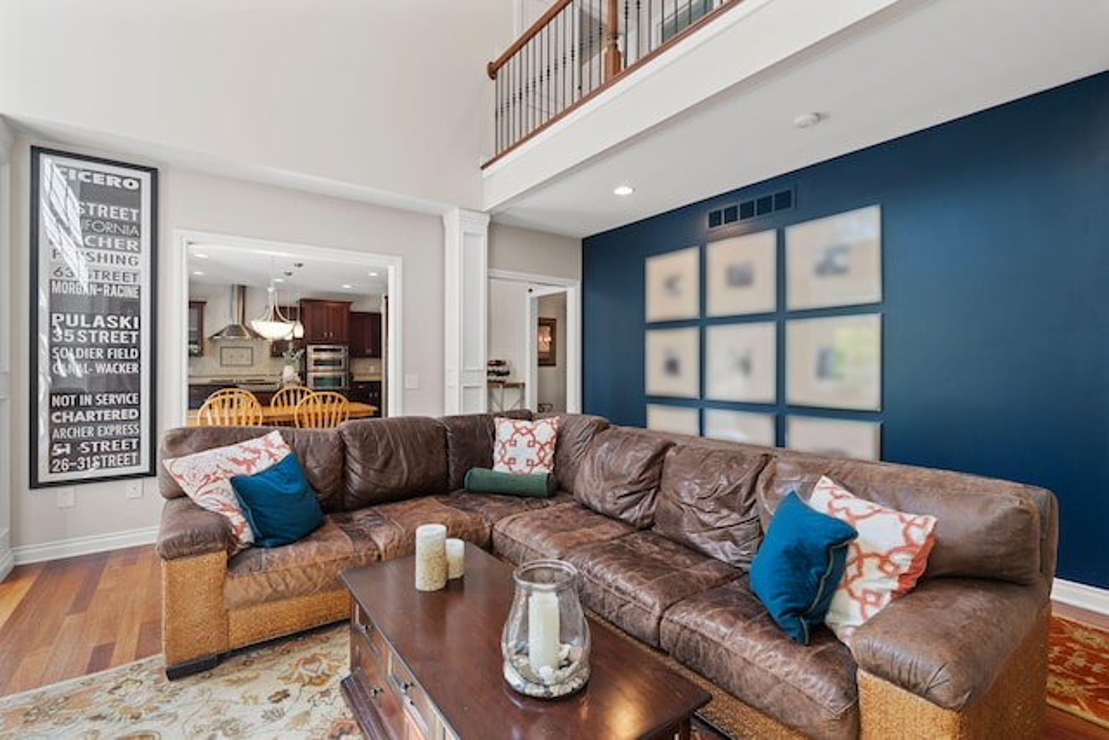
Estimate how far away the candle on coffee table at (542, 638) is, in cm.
120.0
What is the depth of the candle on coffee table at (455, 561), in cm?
184.7
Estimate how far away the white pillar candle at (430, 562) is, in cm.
174.7
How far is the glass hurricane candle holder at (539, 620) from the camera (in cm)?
121.4
